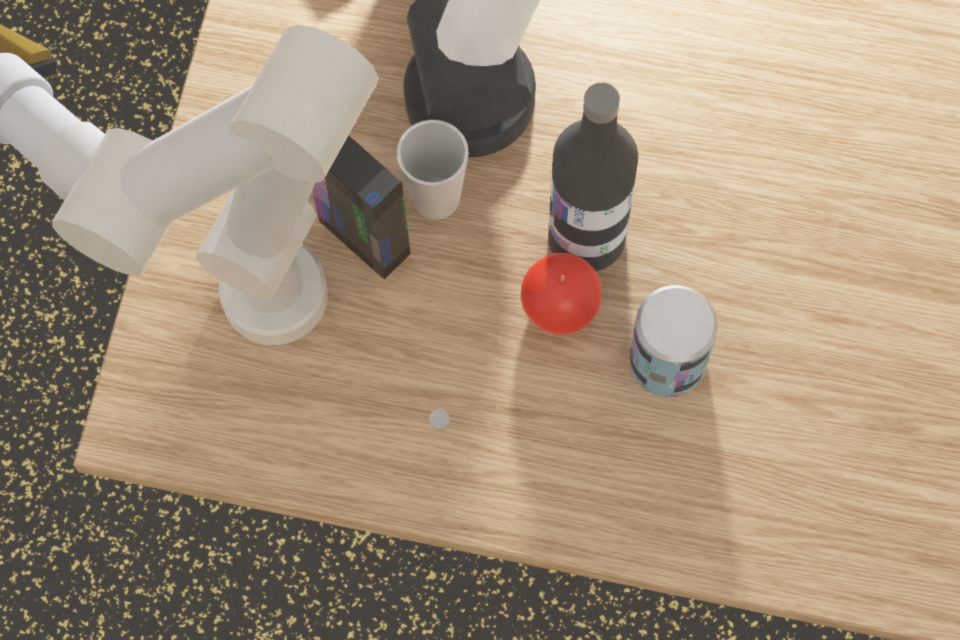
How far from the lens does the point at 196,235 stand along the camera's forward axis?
190.5 cm

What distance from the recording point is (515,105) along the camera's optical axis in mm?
1861

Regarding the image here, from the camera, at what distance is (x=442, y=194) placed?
1.836m

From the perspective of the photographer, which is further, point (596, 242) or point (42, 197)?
point (42, 197)

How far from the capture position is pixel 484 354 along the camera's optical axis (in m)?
1.861

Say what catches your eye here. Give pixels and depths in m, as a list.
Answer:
- can (672,340): 1.747 m
- box (364,208): 1.742 m

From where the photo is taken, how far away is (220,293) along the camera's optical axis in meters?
1.850

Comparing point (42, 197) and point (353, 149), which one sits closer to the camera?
point (353, 149)

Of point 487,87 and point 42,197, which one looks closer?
point 487,87

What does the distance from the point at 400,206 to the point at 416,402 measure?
19.5 centimetres

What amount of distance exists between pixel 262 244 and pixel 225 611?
3.475 feet

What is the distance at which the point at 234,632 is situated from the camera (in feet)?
8.503

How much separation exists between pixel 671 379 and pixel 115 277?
120.1 cm

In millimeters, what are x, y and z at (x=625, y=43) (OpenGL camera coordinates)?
(147, 279, -1971)

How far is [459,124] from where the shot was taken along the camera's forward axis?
6.150ft

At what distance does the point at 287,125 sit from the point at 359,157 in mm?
385

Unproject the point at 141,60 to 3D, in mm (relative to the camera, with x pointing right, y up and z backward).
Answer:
(-500, 383, -2881)

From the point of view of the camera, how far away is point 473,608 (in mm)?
2599
